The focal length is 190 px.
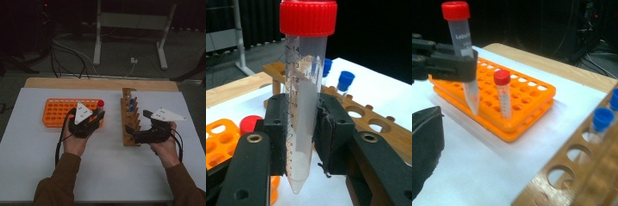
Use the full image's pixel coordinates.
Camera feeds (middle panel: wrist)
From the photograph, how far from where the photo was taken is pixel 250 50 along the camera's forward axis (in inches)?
87.12

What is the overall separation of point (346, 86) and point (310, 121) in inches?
5.72

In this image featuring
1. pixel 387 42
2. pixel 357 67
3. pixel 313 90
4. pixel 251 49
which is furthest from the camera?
pixel 251 49

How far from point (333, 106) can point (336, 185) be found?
0.185 meters

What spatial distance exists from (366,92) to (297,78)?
1.239 ft

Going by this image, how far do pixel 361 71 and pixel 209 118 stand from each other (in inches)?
15.13

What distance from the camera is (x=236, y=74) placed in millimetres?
1725

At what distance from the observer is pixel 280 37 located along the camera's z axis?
2.542 metres

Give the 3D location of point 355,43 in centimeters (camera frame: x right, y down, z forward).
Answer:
(27.2, -35.4, 115.2)

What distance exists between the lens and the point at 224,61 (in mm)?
1927

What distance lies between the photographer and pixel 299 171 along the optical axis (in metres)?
0.100

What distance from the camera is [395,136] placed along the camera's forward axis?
0.196 m

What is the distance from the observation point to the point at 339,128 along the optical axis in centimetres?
6.9

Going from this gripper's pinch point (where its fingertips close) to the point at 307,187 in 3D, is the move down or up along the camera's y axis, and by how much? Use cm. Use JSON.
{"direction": "down", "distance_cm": 9.6}

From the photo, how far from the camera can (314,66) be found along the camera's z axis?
69 millimetres

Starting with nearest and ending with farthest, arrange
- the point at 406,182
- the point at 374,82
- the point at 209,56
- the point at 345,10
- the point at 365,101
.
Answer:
the point at 406,182
the point at 365,101
the point at 374,82
the point at 345,10
the point at 209,56

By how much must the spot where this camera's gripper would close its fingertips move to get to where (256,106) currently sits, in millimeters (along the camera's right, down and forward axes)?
(-93, 0, 234)

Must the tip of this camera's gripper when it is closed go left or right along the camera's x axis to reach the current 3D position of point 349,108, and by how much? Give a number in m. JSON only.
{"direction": "right", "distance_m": 0.053}

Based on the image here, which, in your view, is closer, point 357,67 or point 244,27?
point 357,67

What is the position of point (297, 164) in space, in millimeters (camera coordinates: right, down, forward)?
(-6, 32, 97)

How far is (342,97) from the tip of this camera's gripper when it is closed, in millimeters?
140

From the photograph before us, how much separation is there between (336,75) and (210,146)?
1.137 feet

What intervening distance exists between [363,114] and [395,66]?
87.5 cm

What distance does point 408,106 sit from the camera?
1.295ft

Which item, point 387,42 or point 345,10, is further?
point 345,10

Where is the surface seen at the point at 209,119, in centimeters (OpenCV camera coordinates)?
(-17.5, 2.9, 30.5)

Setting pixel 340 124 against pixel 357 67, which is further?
pixel 357 67
